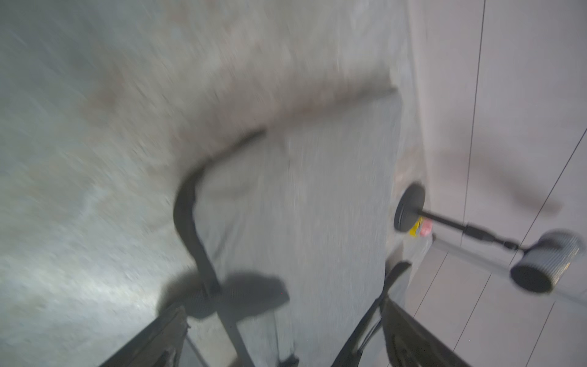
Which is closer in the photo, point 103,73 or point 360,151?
point 103,73

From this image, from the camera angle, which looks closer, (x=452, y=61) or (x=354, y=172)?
(x=354, y=172)

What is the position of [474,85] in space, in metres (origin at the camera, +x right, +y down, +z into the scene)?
(0.281, -0.147, 0.307)

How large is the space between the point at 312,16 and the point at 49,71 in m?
0.193

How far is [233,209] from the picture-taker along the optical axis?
6.59 inches

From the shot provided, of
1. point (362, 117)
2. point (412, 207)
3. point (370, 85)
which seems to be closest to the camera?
point (362, 117)

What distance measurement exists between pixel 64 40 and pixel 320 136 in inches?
7.12

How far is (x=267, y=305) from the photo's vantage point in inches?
8.77

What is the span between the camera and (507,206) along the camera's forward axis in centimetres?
44.2

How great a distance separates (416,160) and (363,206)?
248 mm

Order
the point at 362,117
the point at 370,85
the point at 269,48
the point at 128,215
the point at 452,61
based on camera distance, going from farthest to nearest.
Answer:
the point at 452,61 > the point at 370,85 > the point at 362,117 > the point at 269,48 > the point at 128,215

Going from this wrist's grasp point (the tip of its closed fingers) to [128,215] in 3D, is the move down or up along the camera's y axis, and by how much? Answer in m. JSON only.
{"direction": "up", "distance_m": 0.033}

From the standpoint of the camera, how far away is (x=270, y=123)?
19.1cm

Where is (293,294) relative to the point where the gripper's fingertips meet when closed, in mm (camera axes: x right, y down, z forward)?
(8, 68, 152)

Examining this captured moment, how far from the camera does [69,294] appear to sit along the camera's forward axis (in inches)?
5.45

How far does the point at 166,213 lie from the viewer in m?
0.160

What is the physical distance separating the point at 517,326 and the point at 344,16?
899mm

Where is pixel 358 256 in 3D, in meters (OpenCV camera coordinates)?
(0.118, 0.103, 0.337)

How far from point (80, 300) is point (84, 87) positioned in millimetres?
133

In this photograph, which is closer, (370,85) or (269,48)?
(269,48)

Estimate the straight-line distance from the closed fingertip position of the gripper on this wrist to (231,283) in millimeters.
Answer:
108

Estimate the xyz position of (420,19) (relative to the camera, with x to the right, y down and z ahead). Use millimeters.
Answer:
(184, -219, 281)

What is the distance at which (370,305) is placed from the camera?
0.445 metres

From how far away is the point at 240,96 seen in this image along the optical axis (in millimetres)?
169

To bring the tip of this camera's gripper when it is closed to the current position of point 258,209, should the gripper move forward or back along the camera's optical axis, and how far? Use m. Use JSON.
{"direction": "forward", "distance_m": 0.085}

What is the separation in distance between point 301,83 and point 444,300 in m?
0.857

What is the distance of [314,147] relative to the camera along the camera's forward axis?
204 mm
